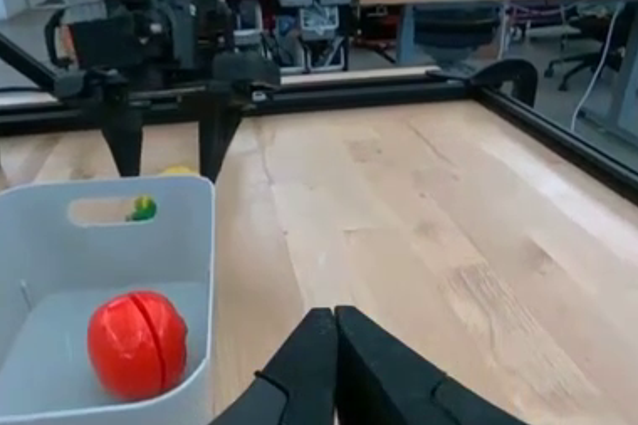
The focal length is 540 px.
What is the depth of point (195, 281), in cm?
37.7
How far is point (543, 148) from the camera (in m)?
0.571
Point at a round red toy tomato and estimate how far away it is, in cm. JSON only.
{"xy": [135, 325], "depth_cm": 26.7}
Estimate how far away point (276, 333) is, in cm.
33.0
